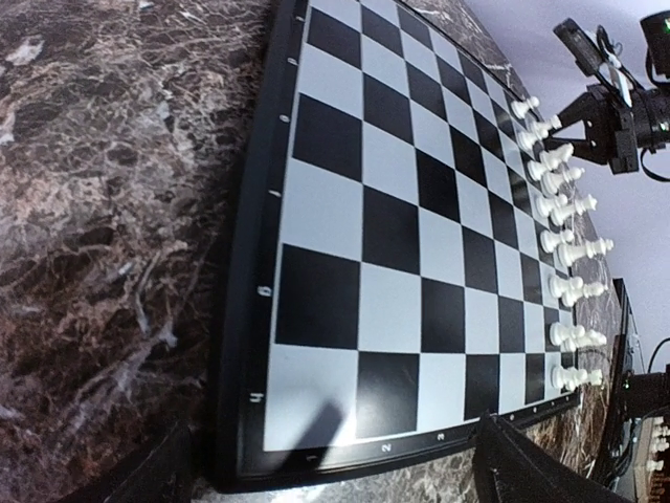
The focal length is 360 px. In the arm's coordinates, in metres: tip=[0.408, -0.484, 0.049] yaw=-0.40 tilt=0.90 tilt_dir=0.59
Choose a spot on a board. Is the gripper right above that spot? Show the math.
Board: at (392, 309)
Spot straight below the gripper: (304, 433)
Error right in the picture ≈ 0.038 m
Error up in the picture ≈ 0.044 m
Picture right, in the arm's axes = (cos(yaw), sin(yaw)) = (cos(-0.40), sin(-0.40)) = (0.921, -0.389)
Picture up, in the arm's axes = (-sin(yaw), cos(yaw)) = (0.389, 0.921)
Move = error right * picture right + error up * picture up = 0.038 * (0.921, -0.389) + 0.044 * (0.389, 0.921) = (0.052, 0.026) m
Target = tip + move = (0.408, -0.484) + (0.052, 0.026) = (0.460, -0.458) m
Distance to move = sqrt(0.052^2 + 0.026^2) = 0.058 m
Lined up (within 0.02 m)? 0.058 >= 0.02, so no
